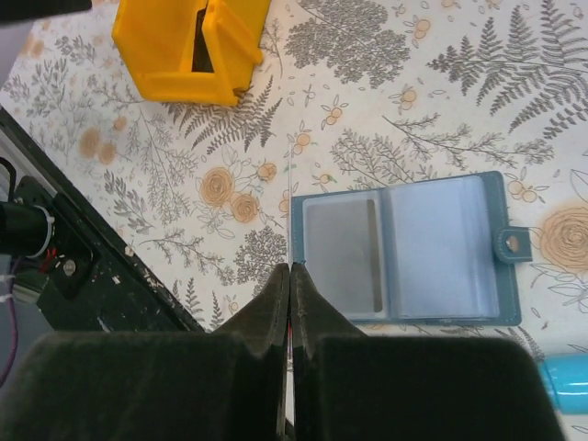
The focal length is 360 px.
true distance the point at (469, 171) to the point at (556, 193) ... 5.5 centimeters.
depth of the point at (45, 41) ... 52.9 centimeters.
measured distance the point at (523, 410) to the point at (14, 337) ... 59.4 centimeters.
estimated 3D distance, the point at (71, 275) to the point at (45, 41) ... 36.4 centimeters.
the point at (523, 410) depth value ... 2.9 centimeters.
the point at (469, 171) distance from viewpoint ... 26.0 centimeters.
